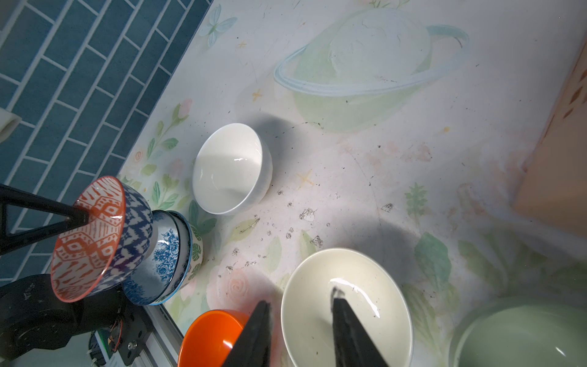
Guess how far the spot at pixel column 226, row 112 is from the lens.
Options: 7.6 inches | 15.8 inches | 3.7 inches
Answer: 15.8 inches
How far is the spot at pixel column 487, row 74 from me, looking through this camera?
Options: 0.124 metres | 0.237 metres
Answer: 0.237 metres
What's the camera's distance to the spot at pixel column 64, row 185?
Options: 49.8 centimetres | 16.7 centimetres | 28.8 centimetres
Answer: 49.8 centimetres
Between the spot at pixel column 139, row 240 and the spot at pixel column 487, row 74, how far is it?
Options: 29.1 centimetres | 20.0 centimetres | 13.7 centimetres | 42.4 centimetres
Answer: 42.4 centimetres
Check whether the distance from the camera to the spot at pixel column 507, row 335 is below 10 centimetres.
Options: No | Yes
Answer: No
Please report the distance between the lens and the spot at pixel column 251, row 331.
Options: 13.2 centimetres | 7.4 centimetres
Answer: 7.4 centimetres
